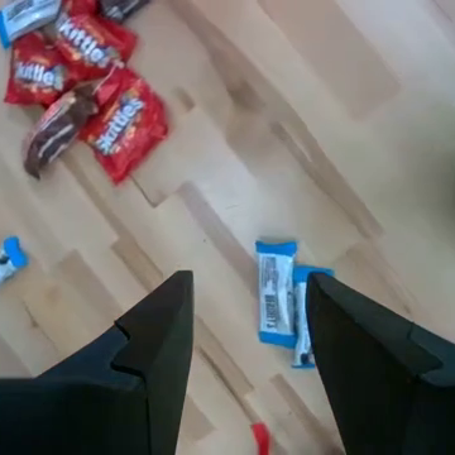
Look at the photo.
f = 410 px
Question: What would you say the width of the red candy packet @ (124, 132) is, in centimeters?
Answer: The red candy packet @ (124, 132): about 7.2 centimeters.

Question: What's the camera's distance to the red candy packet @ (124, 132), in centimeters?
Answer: Its depth is about 35.4 centimeters.

